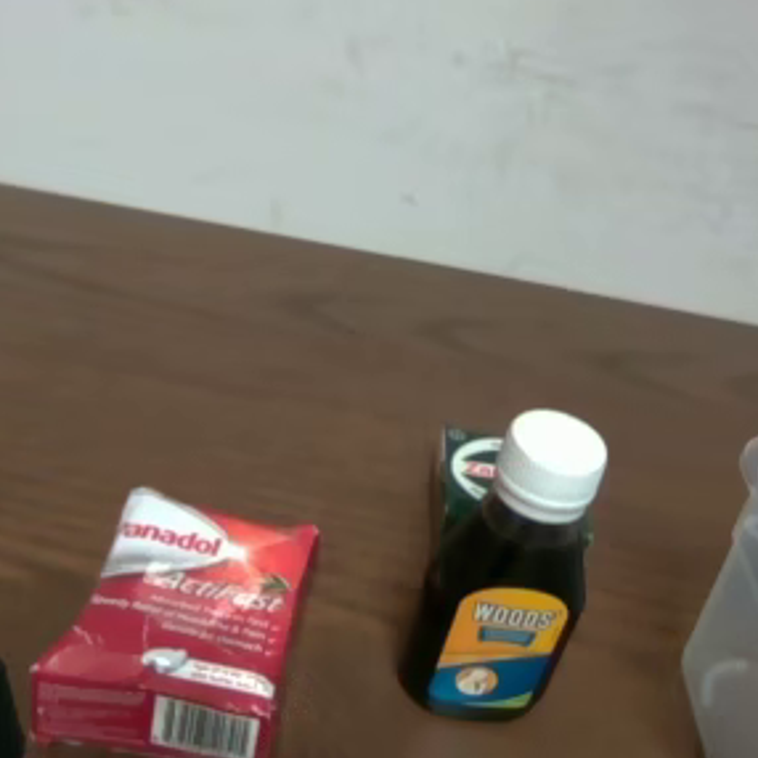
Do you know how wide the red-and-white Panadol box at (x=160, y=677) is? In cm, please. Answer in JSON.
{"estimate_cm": 6.2}
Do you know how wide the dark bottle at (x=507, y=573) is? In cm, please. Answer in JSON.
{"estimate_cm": 4.8}
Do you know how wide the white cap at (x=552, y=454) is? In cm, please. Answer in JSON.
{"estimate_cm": 2.9}
